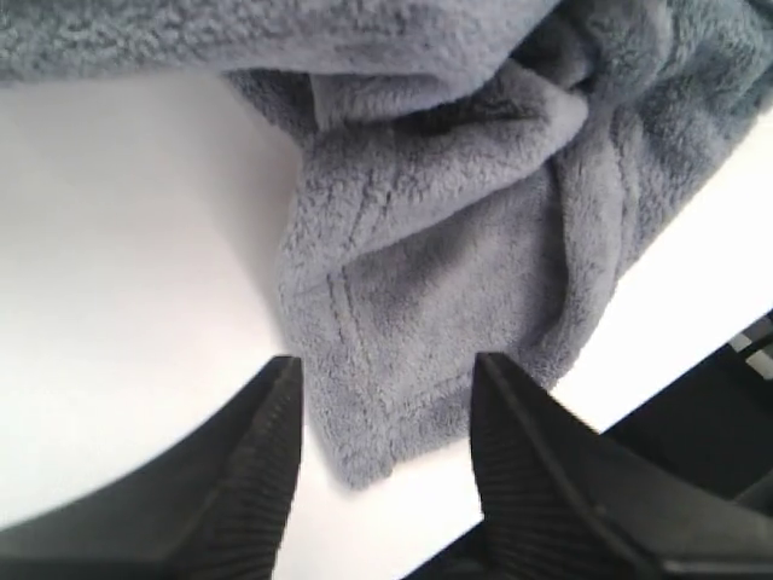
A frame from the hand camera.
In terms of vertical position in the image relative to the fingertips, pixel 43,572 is further down.
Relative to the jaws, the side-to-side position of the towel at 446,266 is 1.9 cm to the right.
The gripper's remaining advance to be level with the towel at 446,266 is 8.4 cm.
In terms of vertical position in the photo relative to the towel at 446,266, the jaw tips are further down.
